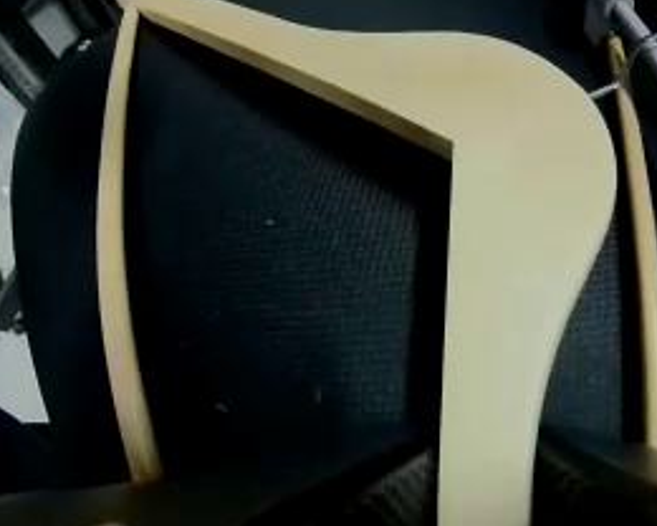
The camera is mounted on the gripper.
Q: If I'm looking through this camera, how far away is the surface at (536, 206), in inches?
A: I'd say 3.7 inches.
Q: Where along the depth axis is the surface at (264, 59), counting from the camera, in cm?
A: It's about 15.0 centimetres away.
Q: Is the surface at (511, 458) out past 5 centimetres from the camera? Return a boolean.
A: True
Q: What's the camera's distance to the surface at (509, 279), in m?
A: Approximately 0.092 metres.
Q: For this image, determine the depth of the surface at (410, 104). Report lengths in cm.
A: Roughly 11.6 centimetres from the viewpoint.
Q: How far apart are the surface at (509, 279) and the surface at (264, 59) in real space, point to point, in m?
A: It comes to 0.127 metres.
